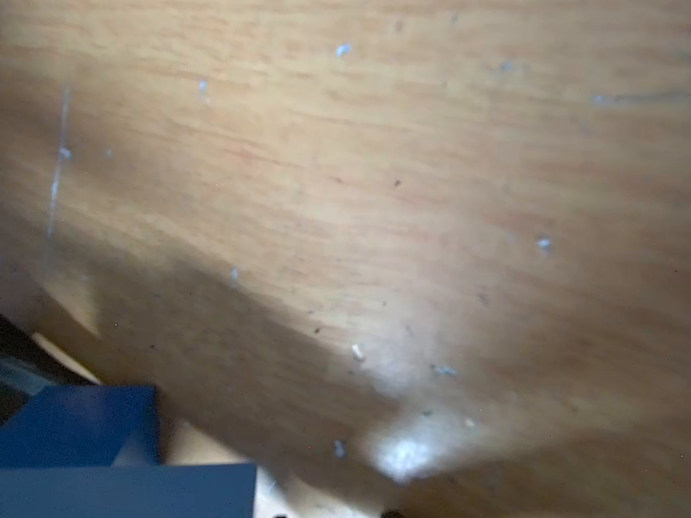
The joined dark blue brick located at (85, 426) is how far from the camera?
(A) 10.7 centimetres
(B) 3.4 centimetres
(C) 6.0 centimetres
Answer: (A) 10.7 centimetres
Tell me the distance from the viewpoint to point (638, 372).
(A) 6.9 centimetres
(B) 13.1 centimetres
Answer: (A) 6.9 centimetres
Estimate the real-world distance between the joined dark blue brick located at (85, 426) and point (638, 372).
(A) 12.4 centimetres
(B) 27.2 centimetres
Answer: (A) 12.4 centimetres
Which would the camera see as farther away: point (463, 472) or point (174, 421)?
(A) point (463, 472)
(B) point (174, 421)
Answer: (B) point (174, 421)
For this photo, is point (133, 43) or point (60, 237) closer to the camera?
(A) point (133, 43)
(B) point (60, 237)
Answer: (A) point (133, 43)
